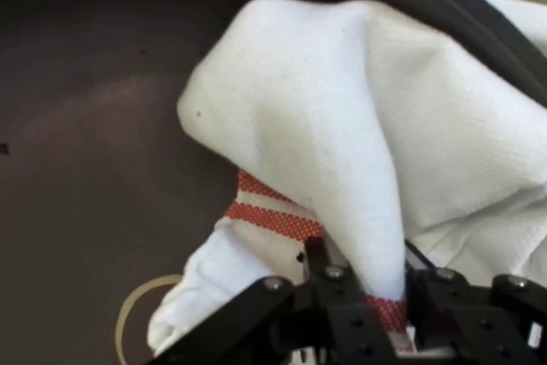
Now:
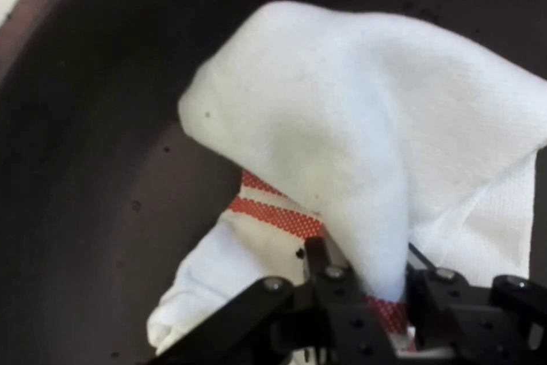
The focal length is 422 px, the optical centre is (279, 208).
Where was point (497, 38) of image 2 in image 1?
hidden
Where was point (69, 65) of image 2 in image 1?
out of view
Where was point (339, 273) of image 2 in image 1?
on the gripper
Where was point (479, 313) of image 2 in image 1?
on the gripper
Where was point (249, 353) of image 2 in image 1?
on the gripper
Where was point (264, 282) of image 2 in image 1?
on the gripper
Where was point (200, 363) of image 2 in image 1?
on the gripper
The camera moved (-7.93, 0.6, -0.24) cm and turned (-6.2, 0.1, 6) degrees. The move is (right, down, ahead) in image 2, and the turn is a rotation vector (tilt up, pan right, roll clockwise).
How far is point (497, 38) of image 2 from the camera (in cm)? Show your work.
Match in image 1: hidden, so can't triangulate
Depth by eye ≈ 15.4 cm
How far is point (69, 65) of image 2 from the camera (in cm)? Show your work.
Match in image 1: out of view, so can't triangulate
Depth by eye ≈ 12.8 cm
